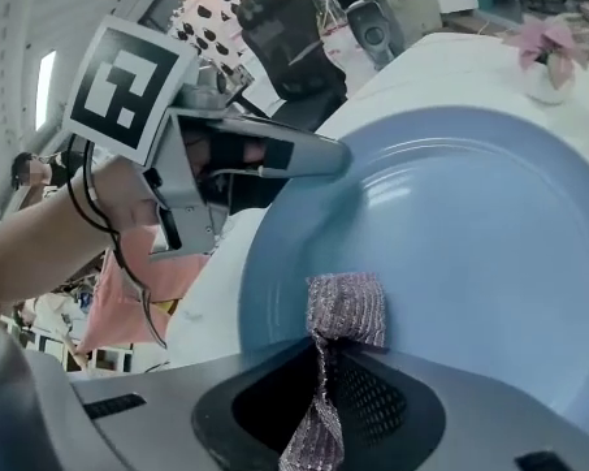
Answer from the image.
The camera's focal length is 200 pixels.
Question: i need the depth for the spot at pixel (321, 225)
[inches] No need to be exact. Write numbers in words.
Answer: Seven inches

Question: Which sits further from the lens, the spot at pixel (161, 193) or the spot at pixel (276, 323)?
Answer: The spot at pixel (276, 323)

Question: In this photo, does the spot at pixel (190, 246) lie less than 11 inches from the point the shot was taken from? Answer yes or no.
Answer: Yes

Question: Give me the depth of the spot at pixel (460, 86). [inches] No need to be exact. Write numbers in words.
Answer: Six inches

Question: Can you tell how far the spot at pixel (256, 94) is from the camera, in inches? No need to be exact. Write numbers in words.
Answer: One hundred two inches

Question: Tell me how far into the scene the spot at pixel (362, 253) sits, measured from the camera. [inches] No need to be exact. Write numbers in words.
Answer: Five inches

